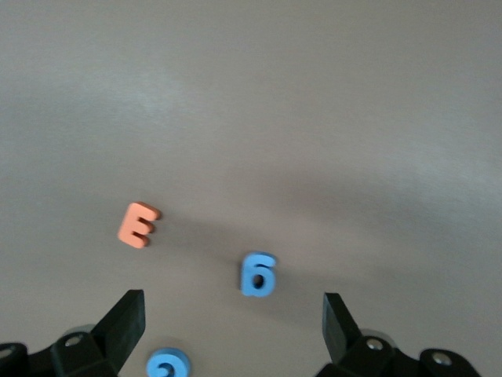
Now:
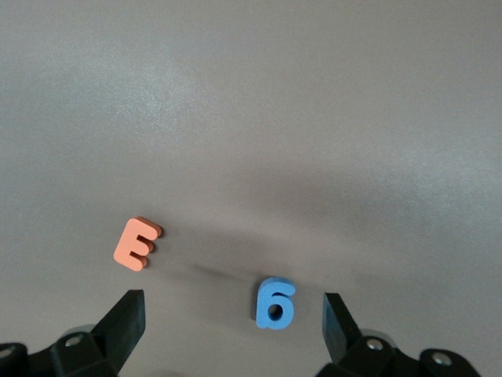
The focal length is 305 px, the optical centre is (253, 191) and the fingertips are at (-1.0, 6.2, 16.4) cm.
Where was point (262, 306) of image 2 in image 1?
[246, 276]
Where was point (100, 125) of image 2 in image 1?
[104, 124]
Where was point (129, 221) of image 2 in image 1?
[130, 204]
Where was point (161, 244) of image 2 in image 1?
[160, 225]
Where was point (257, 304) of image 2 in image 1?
[242, 275]
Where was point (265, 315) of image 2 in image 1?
[249, 284]
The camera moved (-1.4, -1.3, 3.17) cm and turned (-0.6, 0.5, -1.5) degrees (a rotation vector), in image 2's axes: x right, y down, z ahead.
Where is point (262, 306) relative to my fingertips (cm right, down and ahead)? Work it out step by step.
Match in image 1: (246, 276)
Lens distortion: small
Corrected for the turn = (246, 276) rotated by (0.6, -0.5, 1.5) degrees = (241, 272)
Parallax in y = 272 − 306 = -34 px
Pixels from centre = 272 − 191 = 81 px
Depth = (focal length × move down − pixels from centre × move ahead) ÷ parallax = (305 × (-1.3) − 81 × 3.17) ÷ (-34) = (-396.5 − 256.77) ÷ (-34) = -653.27 ÷ (-34) = 19.2 cm
Right of the camera = (x − centre x) × depth ÷ focal length = (262 − 253) × 19.2 ÷ 305 = 0.6 cm
Down from the camera = (y − centre y) × depth ÷ focal length = (306 − 191) × 19.2 ÷ 305 = 7.2 cm
From the fingertips = (right, down, depth) − fingertips = (0.6, 7.2, 19.2) − (-1.0, 6.2, 16.4) = (1.6, 1.0, 2.8) cm
Would the fingertips close on that exact spot? no
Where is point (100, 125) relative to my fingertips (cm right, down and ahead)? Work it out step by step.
Match in image 1: (104, 124)
Lens distortion: small
Corrected for the turn = (104, 124) rotated by (0.6, -0.5, 1.5) degrees = (102, 116)
Parallax in y = 116 − 125 = -9 px, too small to triangulate
Estimated depth ≈ 18.8 cm
Right of the camera = (x − centre x) × depth ÷ focal length = (100 − 253) × 18.8 ÷ 305 = -9.4 cm
Down from the camera = (y − centre y) × depth ÷ focal length = (125 − 191) × 18.8 ÷ 305 = -4.1 cm
From the fingertips = (right, down, depth) − fingertips = (-9.4, -4.1, 18.8) − (-1.0, 6.2, 16.4) = (-8.4, -10.3, 2.4) cm
Would the fingertips close on that exact spot? no
